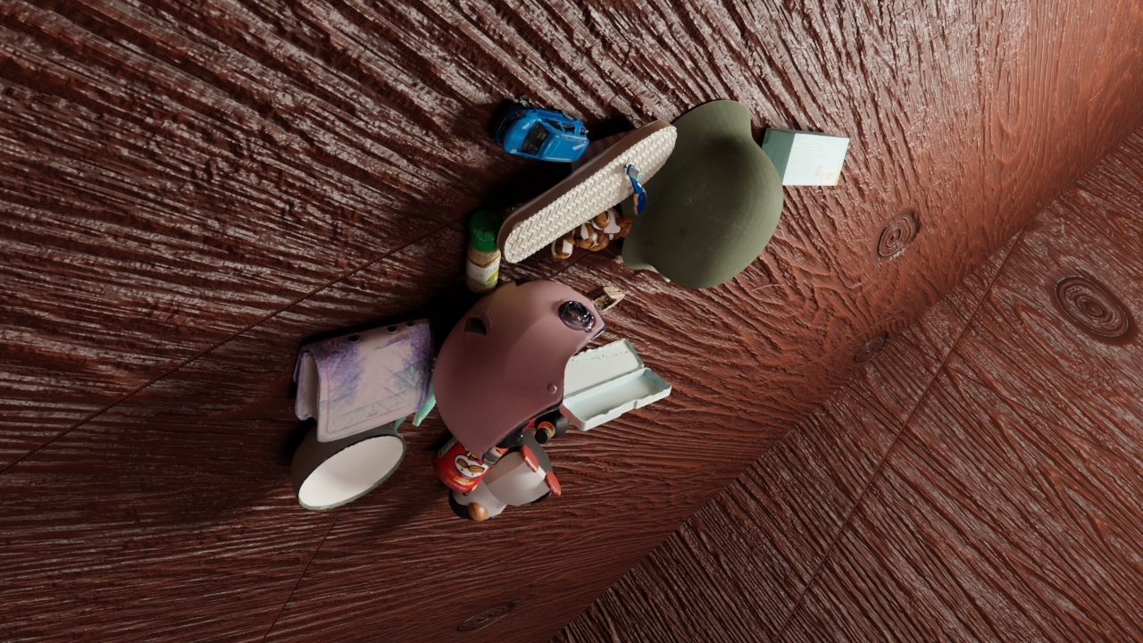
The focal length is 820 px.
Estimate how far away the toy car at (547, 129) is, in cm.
85.6
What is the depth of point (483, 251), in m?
0.933
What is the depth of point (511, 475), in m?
1.370
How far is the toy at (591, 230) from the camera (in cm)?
103.7
